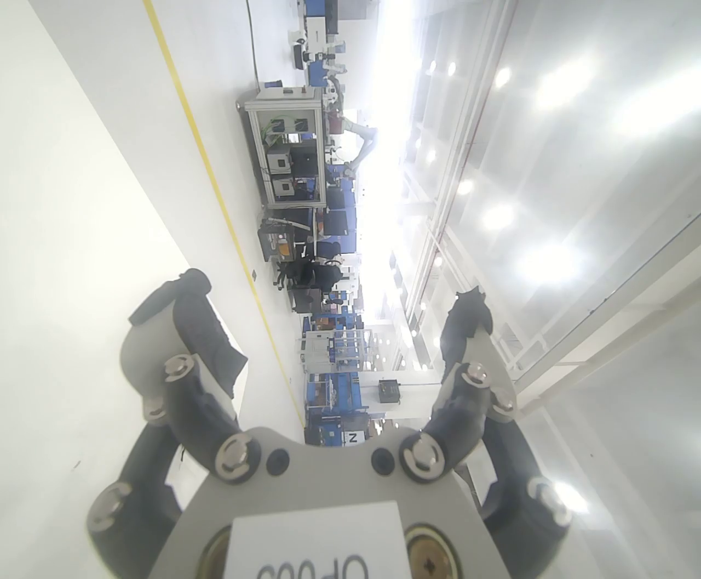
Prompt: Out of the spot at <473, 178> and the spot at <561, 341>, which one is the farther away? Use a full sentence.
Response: In terms of distance to the camera, between the spot at <473, 178> and the spot at <561, 341> the larger belongs to the spot at <473, 178>.

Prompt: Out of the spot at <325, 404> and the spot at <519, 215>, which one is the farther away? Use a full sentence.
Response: In terms of distance to the camera, between the spot at <325, 404> and the spot at <519, 215> the larger belongs to the spot at <325, 404>.

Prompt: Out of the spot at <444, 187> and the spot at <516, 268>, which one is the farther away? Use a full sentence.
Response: In terms of distance to the camera, between the spot at <444, 187> and the spot at <516, 268> the larger belongs to the spot at <444, 187>.

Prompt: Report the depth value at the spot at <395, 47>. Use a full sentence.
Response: Judging by eye, the spot at <395, 47> is 4.69 meters from the camera.

